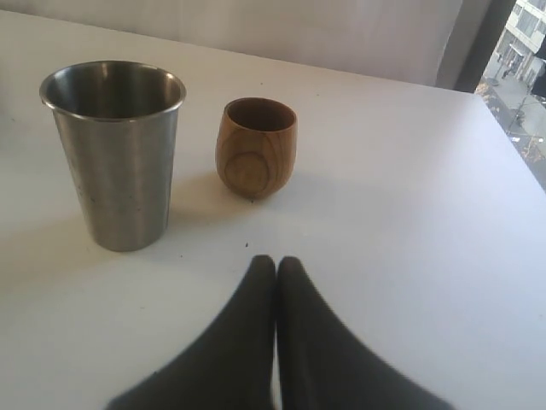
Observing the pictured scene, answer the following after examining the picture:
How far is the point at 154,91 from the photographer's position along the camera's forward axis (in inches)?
12.10

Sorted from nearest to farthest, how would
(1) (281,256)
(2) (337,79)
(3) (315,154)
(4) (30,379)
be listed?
1. (4) (30,379)
2. (1) (281,256)
3. (3) (315,154)
4. (2) (337,79)

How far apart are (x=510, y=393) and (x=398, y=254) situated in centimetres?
12.6

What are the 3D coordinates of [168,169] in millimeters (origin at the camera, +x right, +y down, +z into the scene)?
(-75, -12, 306)

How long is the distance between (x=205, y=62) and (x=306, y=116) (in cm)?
22.0

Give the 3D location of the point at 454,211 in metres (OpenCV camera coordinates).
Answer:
(0.182, 0.025, 0.422)

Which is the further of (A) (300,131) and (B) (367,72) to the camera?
(B) (367,72)

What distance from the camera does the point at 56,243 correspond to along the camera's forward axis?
331 mm

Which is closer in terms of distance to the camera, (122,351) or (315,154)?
(122,351)

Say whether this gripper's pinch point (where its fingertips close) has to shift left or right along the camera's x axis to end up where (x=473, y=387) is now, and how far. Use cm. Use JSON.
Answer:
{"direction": "right", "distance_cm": 12.5}

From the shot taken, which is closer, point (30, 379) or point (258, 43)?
point (30, 379)

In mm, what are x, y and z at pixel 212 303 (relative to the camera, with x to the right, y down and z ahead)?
(-41, 83, 296)

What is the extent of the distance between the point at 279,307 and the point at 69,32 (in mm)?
760

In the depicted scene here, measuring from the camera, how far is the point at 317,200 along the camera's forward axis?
41.1cm

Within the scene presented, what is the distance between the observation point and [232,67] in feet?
2.226

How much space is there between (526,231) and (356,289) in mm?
204

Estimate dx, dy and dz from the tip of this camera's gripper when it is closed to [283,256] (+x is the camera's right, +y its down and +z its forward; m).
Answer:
(0.008, 0.024, 0.220)

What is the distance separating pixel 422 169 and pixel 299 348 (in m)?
0.444

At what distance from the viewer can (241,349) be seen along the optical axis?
0.073m

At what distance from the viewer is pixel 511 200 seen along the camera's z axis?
0.452 meters

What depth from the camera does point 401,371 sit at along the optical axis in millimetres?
271

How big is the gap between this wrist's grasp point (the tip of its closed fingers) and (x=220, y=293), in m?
0.193

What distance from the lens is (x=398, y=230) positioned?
388 millimetres

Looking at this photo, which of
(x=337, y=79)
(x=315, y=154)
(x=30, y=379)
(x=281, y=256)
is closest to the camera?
(x=30, y=379)

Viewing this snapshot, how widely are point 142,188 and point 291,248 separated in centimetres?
13.2

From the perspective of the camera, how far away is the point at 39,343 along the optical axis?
25.8cm

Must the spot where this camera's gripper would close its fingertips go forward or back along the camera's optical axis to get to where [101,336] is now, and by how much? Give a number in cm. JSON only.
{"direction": "forward", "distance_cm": 14.6}
